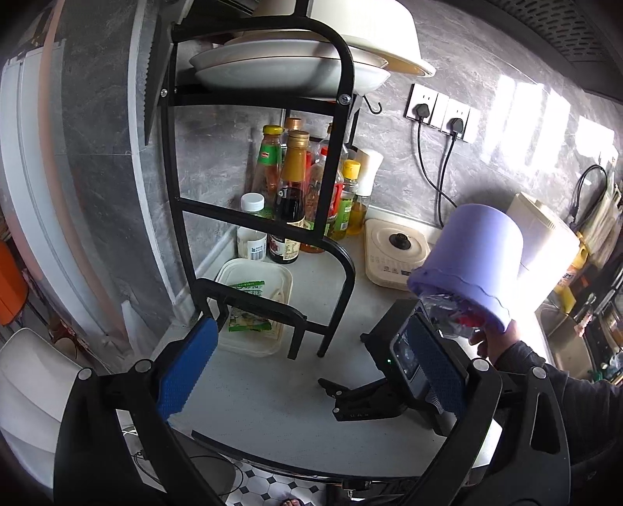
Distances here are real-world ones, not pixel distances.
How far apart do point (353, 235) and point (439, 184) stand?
0.849 ft

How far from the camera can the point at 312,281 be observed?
0.442 metres

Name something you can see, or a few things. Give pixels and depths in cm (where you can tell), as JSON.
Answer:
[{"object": "green wrapper", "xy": [249, 317]}, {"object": "white tray", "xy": [286, 280], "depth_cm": 41.4}]

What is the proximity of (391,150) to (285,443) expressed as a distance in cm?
59.4

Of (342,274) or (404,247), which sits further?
(404,247)

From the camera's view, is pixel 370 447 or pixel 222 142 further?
pixel 222 142

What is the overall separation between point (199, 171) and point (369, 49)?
0.818 ft

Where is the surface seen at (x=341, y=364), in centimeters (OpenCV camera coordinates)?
(4.5, 16.8, 31.9)

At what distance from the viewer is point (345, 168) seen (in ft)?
1.489

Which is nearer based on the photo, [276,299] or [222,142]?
[222,142]

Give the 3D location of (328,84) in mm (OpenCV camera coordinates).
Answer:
(13, -122, 146)

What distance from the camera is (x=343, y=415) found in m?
0.218

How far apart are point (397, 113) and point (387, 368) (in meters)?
0.505

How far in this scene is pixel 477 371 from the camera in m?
0.062

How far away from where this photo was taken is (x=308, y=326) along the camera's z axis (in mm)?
289

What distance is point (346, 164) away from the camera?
1.479 ft

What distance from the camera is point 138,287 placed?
0.293 m

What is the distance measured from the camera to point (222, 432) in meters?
0.214
